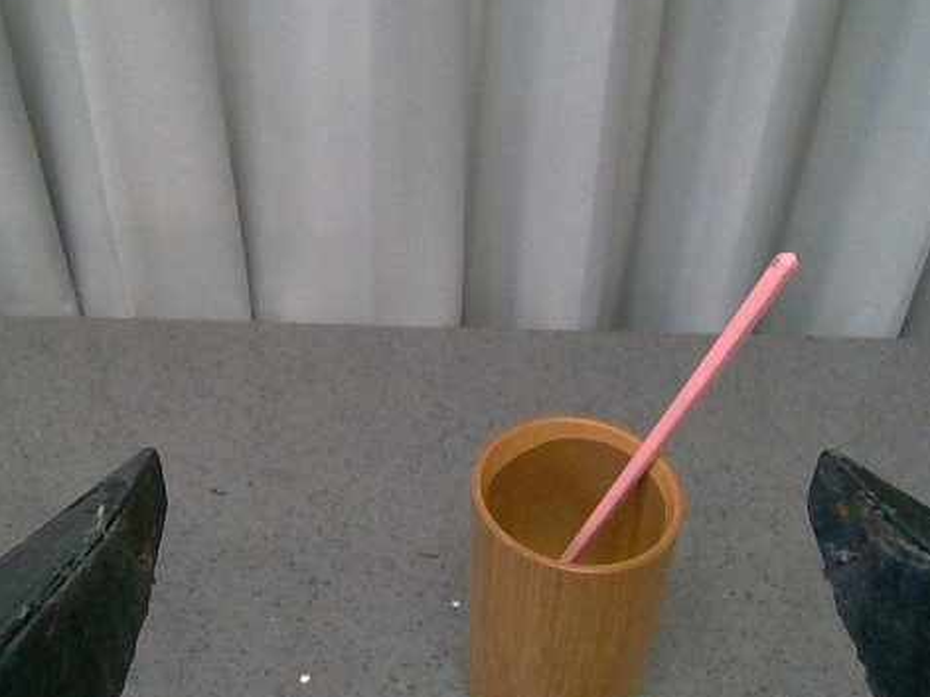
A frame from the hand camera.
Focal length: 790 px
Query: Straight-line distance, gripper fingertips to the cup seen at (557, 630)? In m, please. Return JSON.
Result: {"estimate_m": 0.227}
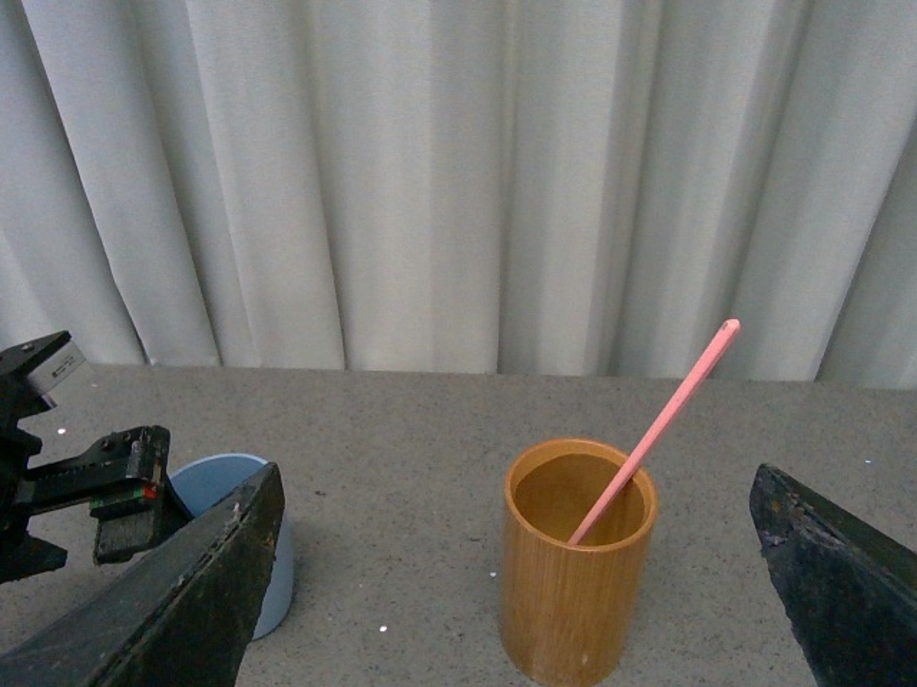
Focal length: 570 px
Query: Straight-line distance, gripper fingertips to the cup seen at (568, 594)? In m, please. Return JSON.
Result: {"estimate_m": 0.225}
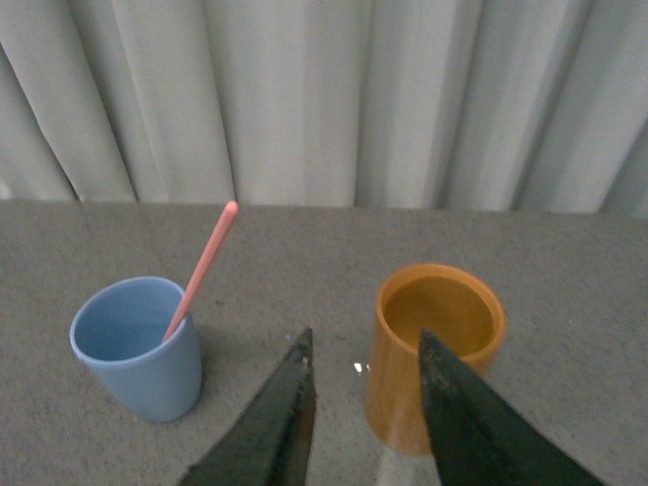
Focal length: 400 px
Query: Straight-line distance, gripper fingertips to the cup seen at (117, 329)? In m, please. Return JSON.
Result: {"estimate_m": 0.274}
